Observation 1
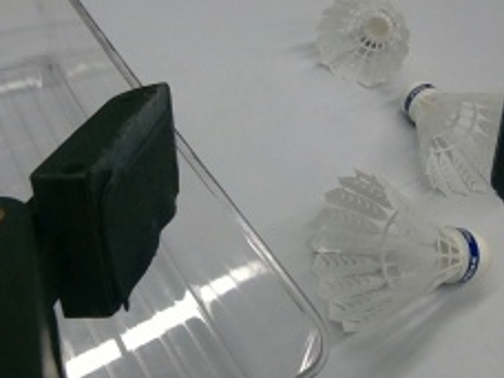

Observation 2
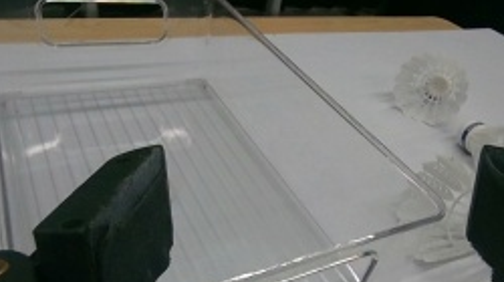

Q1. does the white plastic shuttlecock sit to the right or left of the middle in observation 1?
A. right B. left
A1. A

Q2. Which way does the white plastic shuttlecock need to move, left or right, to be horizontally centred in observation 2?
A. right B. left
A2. B

